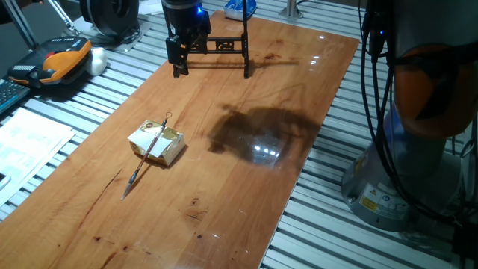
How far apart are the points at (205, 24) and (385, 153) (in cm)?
49.1
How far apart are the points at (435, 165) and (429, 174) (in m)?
0.02
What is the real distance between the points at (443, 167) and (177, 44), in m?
0.58
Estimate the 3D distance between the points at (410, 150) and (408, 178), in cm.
5.5
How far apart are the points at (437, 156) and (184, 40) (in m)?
0.56
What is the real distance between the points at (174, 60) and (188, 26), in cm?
8.0
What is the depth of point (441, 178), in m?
0.66
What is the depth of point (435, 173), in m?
0.65
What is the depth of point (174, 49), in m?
0.73
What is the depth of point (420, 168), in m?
0.64
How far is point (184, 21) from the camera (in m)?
0.71
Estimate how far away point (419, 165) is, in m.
0.64
